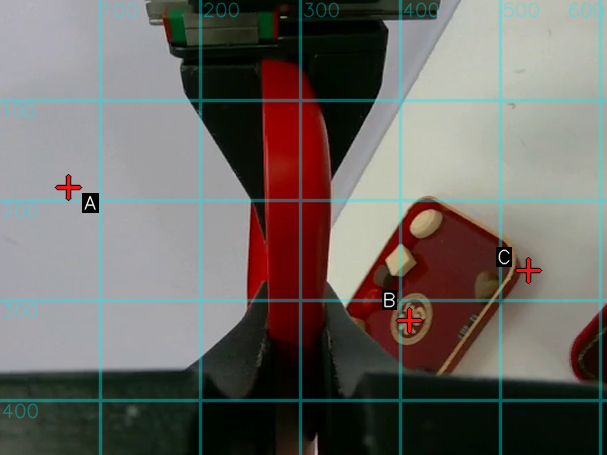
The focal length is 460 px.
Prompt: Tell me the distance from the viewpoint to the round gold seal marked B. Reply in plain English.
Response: 46.6 cm or so.

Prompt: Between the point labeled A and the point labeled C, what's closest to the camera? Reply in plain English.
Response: It looks like the point labeled C is nearer.

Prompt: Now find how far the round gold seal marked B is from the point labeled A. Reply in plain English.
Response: Roughly 43.8 cm in a straight line.

